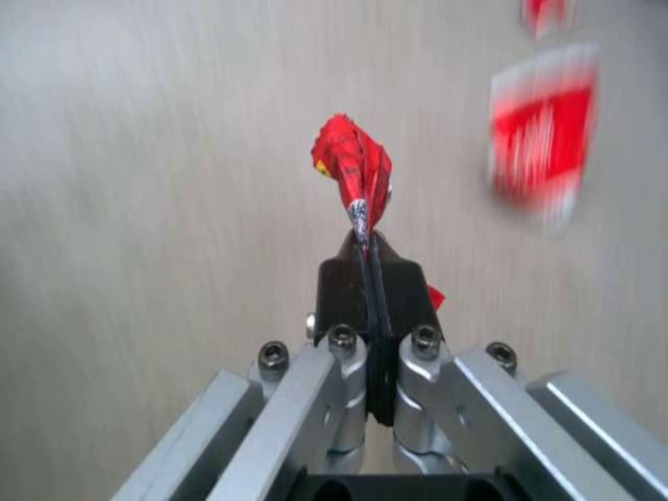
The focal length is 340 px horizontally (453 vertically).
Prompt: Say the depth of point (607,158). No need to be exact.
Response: About 360 millimeters.

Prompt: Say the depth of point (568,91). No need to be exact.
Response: About 296 millimeters.

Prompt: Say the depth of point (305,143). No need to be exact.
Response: About 304 millimeters.

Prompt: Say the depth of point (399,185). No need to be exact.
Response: About 293 millimeters.

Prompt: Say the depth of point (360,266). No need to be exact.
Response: About 121 millimeters.

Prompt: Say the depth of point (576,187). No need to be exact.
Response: About 321 millimeters.

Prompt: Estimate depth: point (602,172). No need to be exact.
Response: About 344 millimeters.

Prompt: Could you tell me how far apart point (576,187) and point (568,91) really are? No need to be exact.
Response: About 70 millimeters.

